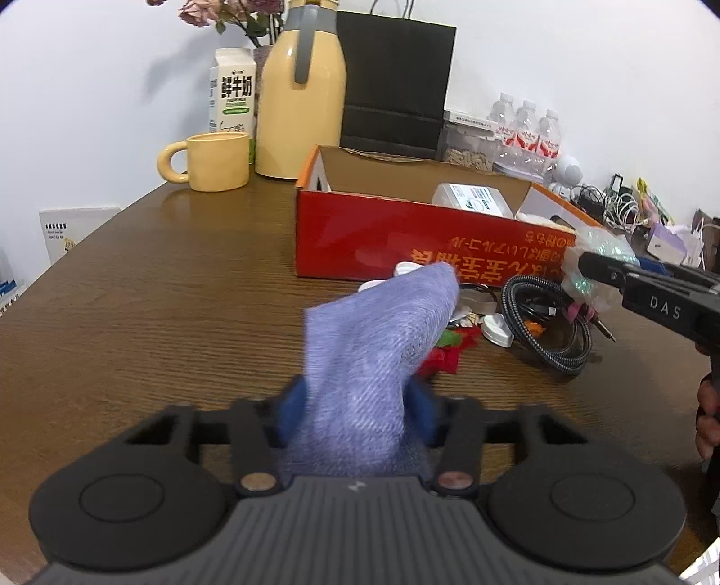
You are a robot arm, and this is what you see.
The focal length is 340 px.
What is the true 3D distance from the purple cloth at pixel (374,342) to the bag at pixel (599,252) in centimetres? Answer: 18.4 centimeters
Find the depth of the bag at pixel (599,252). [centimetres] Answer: 19.5 centimeters
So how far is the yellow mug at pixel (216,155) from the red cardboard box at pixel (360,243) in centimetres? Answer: 29.4 centimeters
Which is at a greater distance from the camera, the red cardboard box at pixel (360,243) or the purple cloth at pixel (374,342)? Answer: the red cardboard box
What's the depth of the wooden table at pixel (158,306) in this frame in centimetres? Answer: 21.2 centimeters
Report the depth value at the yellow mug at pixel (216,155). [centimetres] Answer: 40.0 centimeters
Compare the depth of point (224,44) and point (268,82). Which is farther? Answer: point (224,44)
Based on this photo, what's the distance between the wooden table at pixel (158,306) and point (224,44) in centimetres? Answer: 69.2 centimeters
